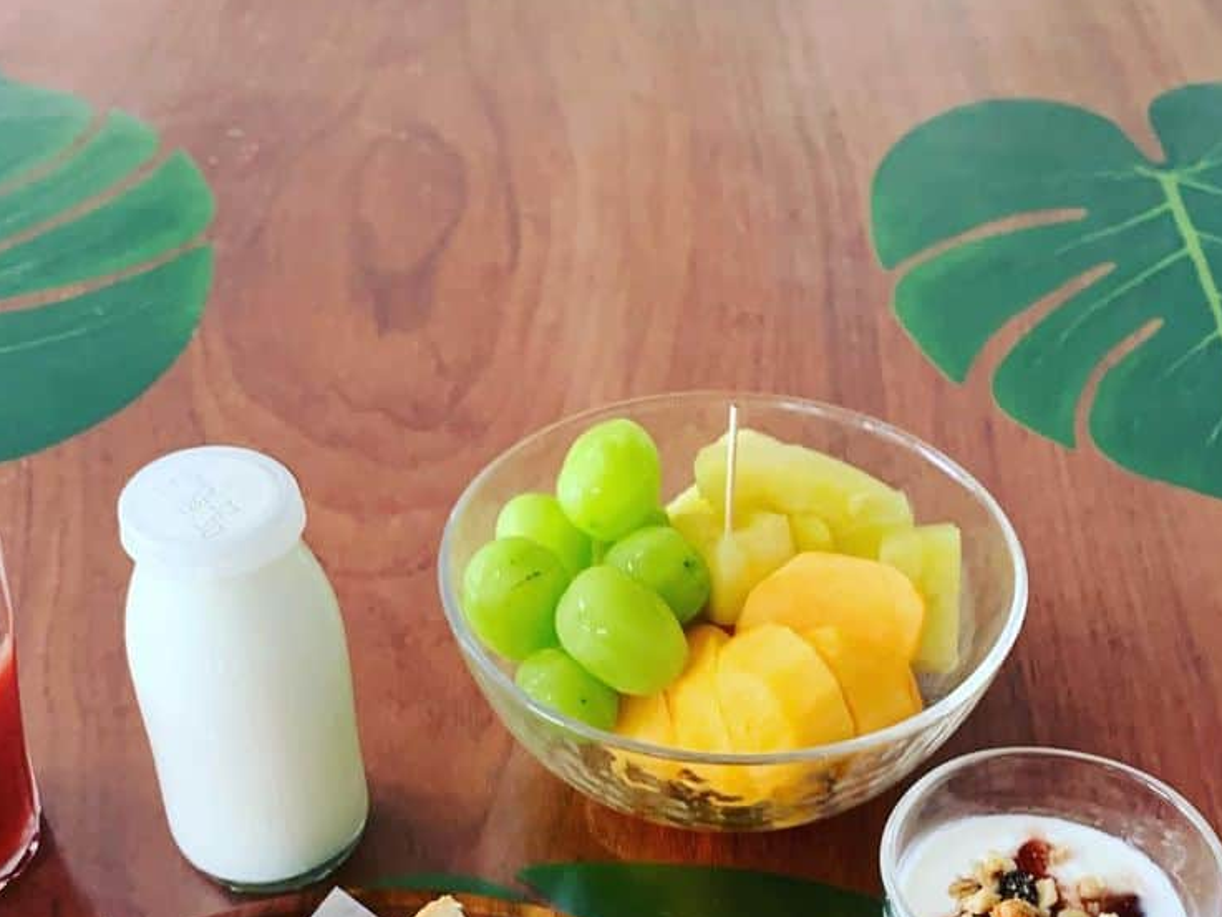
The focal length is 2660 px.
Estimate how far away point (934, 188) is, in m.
0.917
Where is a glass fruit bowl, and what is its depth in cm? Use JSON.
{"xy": [750, 775], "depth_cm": 65.4}
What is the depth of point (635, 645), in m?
0.654
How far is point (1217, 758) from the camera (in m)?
0.719
